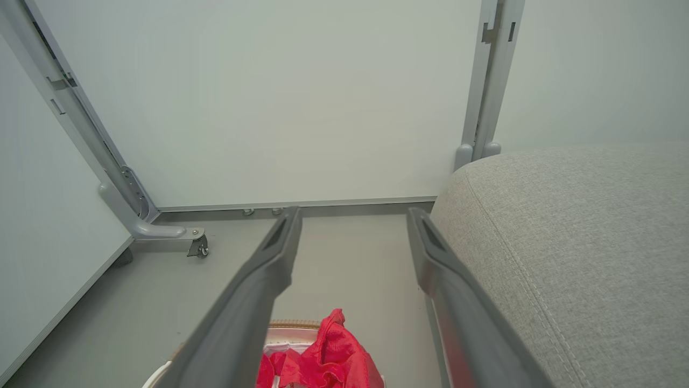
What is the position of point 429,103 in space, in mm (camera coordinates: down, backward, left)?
(-237, -568, -182)

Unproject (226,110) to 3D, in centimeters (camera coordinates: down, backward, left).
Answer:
(-24.3, -62.3, 27.9)

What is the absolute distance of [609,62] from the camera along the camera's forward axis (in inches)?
18.63

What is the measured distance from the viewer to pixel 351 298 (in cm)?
54.5

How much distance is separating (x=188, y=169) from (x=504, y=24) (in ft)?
2.60

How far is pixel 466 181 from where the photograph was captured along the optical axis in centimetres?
37.2

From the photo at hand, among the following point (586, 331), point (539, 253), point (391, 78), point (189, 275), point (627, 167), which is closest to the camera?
point (586, 331)

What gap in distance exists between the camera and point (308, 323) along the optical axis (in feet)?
1.31

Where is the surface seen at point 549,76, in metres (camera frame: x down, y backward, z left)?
(-0.266, -0.502, -0.397)

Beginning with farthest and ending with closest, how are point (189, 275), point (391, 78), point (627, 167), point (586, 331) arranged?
point (189, 275)
point (391, 78)
point (627, 167)
point (586, 331)

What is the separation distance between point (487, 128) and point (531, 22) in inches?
7.62

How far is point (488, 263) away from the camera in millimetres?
271

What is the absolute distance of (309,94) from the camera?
23.04 inches

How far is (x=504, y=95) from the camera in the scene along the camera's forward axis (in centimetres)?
53.1

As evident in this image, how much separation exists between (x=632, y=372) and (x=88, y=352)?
84.2cm

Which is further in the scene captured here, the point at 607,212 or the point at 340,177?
the point at 340,177

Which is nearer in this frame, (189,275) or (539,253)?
(539,253)

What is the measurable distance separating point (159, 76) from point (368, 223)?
0.61 m

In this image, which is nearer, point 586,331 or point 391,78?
point 586,331

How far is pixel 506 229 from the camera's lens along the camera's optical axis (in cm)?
27.8

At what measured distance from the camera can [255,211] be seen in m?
0.88

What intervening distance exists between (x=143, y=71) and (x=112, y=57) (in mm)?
71

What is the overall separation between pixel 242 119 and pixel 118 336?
558 mm
